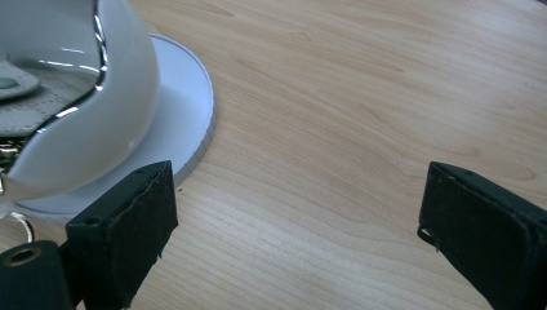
In terms of depth, which comes first from the camera: pixel (252, 23) or pixel (427, 137)?
pixel (427, 137)
the depth at pixel (22, 102)? Give it in mm. Digits only.
138
At what distance from the camera does pixel (520, 182) appear? Give it in mm. Digits only.
210
How distant is pixel (390, 240) from pixel (141, 218)? Give it in mm. Digits only.
166
From the camera, how far is pixel (141, 218)? Give it in mm. Digits only.
71
Does pixel (114, 63) appear deeper in the image than pixel (390, 240)?
no
